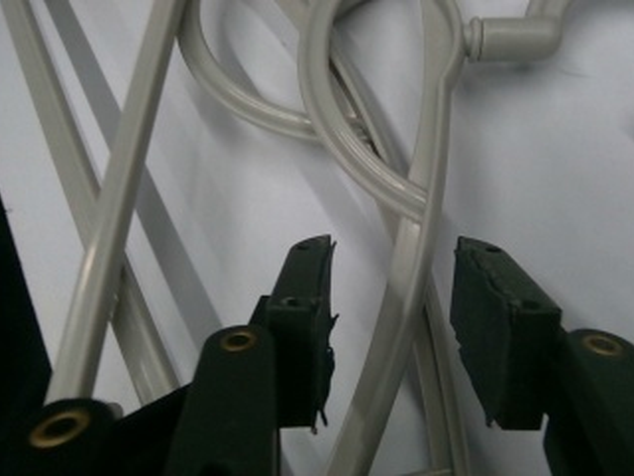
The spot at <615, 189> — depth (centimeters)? 12.3 centimeters.
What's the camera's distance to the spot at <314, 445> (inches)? 4.5 inches.
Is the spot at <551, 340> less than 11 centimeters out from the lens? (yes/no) Yes.
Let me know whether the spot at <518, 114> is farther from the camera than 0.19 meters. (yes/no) No.
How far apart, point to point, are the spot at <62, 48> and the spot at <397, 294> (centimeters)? 19.9 centimeters.
